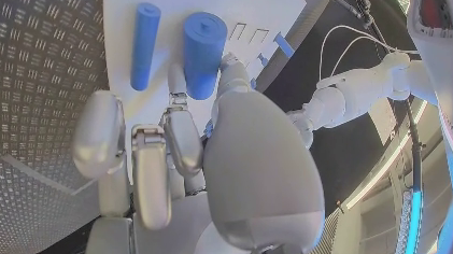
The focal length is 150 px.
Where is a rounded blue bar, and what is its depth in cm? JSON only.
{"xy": [147, 16], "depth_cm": 6.8}
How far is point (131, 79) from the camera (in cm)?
9.4
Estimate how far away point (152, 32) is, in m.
0.075
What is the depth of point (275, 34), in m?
0.266
